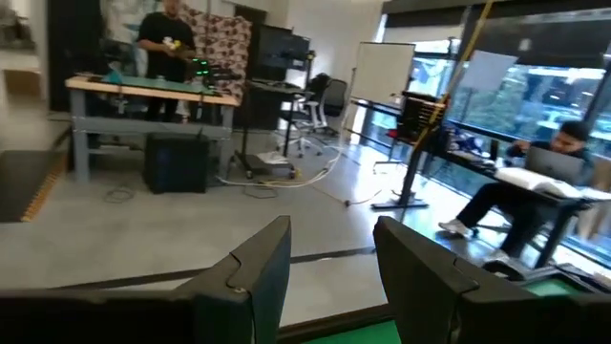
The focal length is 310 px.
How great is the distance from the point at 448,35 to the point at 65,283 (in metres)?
4.133

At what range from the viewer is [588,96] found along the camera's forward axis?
2642 mm

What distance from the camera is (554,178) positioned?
6.377 ft

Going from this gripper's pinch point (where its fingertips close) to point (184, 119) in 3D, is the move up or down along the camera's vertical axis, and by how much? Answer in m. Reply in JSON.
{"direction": "up", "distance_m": 0.490}

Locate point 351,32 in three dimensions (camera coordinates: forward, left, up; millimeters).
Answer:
(4423, -622, 2040)

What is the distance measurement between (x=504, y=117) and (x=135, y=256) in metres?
3.513

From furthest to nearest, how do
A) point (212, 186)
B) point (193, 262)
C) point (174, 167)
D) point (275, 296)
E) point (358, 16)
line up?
point (358, 16)
point (212, 186)
point (174, 167)
point (193, 262)
point (275, 296)

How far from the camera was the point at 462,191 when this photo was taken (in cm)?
356.7

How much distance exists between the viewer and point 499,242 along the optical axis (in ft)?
8.707

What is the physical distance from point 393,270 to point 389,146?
4.251 m

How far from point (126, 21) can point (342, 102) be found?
295.8cm

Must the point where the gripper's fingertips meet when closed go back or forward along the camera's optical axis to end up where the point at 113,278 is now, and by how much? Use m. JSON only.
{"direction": "forward", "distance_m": 1.485}

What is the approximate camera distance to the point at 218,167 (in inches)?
117.27

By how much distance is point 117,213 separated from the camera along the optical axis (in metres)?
2.169

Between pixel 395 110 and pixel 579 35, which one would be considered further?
pixel 395 110

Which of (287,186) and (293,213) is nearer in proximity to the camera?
(293,213)

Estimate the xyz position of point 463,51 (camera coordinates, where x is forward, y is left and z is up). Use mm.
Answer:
(3378, -1706, 1364)

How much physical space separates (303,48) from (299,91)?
1.312 ft

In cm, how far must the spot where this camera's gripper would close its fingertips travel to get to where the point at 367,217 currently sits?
273.0

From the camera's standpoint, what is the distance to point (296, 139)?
4102 millimetres

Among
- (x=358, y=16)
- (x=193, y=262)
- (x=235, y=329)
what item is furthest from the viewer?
(x=358, y=16)

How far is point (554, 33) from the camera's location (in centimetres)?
277.9

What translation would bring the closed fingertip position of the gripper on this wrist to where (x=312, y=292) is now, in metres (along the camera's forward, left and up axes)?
(1.632, -0.013, -0.644)

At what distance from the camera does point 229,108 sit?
272.6 cm

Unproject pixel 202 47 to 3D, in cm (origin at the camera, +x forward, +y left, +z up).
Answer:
(368.7, 126.6, 153.1)

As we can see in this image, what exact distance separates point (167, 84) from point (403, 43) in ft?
9.447

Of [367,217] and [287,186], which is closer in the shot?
[367,217]
